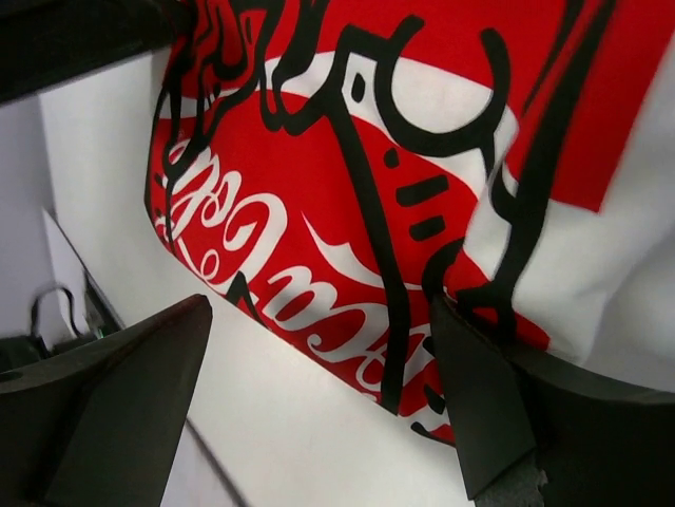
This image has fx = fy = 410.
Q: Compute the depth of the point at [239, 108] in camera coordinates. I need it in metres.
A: 0.186 metres, roughly.
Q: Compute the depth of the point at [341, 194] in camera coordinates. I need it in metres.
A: 0.153 metres, roughly.
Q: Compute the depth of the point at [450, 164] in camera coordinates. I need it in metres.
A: 0.125 metres, roughly.
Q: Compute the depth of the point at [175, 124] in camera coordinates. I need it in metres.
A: 0.226 metres, roughly.
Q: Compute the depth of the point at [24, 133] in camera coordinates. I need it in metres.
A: 0.598 metres, roughly.
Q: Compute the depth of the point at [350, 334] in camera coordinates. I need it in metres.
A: 0.162 metres, roughly.
